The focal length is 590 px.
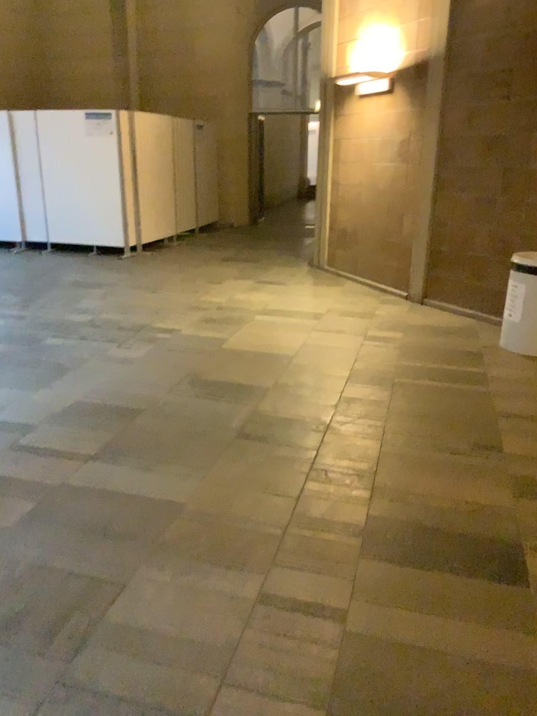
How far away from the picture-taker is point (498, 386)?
3869 millimetres

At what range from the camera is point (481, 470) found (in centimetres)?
285

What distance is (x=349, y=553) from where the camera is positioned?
2.23m

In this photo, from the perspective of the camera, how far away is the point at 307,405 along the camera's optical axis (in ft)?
11.6

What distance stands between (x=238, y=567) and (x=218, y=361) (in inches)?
86.7

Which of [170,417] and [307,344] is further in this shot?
[307,344]

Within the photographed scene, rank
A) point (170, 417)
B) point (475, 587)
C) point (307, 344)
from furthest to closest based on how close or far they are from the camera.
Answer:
point (307, 344)
point (170, 417)
point (475, 587)

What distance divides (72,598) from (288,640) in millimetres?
732

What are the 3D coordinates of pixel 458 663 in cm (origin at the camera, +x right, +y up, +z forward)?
(57, -93, 176)

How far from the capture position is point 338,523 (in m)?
2.42

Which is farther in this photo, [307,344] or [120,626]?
[307,344]

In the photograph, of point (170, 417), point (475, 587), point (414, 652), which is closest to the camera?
point (414, 652)

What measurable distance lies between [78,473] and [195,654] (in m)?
1.23

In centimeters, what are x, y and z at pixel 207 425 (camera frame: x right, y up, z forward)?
(-33, -41, 326)

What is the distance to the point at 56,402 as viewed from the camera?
349 centimetres

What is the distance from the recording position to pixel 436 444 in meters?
3.09

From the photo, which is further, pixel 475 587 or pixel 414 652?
pixel 475 587

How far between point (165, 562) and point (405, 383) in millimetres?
2223

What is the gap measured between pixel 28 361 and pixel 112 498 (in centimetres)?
194

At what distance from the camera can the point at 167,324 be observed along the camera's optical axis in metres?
4.98

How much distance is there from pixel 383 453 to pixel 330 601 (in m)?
1.12

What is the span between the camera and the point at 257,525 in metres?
2.39

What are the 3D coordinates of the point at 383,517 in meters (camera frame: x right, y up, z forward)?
(0.48, -0.69, 2.46)
